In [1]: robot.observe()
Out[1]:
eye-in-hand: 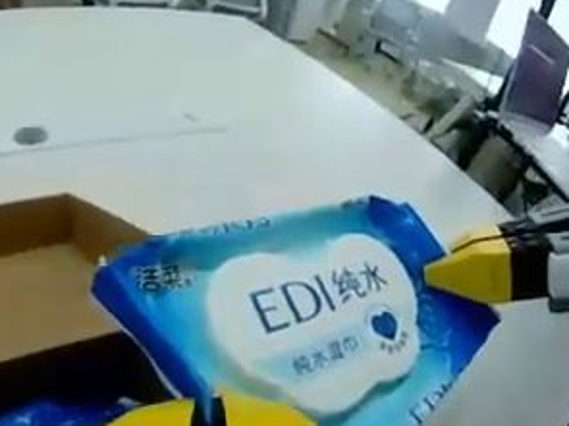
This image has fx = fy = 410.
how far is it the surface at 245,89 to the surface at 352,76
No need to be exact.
3301 millimeters.
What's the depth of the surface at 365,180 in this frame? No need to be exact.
564 millimeters.
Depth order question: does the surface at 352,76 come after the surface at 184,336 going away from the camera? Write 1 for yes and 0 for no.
1
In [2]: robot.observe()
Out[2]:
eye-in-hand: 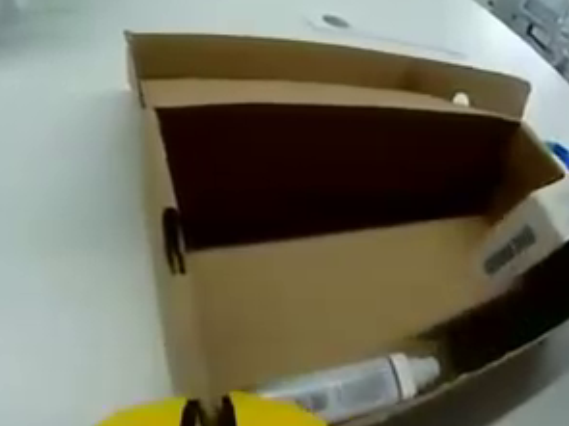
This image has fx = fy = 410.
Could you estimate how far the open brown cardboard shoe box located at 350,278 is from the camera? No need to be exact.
258 millimeters.
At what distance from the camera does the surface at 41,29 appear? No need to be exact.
367 millimeters.
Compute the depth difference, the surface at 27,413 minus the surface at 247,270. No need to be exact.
-89 millimeters.
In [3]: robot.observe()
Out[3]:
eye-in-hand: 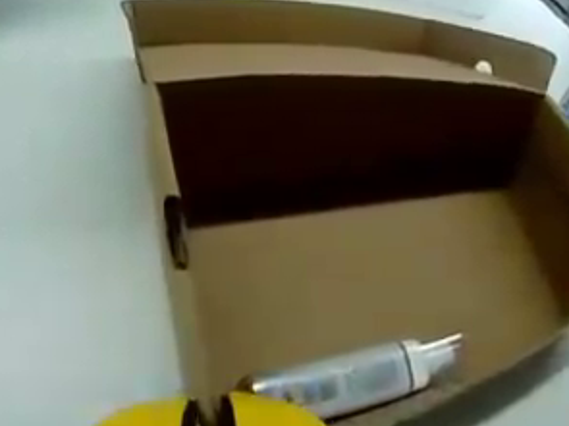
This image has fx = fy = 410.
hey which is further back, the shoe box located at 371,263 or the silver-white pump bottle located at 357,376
The shoe box.
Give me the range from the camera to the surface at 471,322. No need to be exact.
239 millimeters.
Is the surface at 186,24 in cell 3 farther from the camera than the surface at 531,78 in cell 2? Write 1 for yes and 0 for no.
0
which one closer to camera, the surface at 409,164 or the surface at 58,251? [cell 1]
The surface at 58,251.
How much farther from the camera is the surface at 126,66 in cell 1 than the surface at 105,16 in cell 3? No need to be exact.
264 millimeters.
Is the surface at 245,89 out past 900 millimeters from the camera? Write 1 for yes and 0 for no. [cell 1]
0
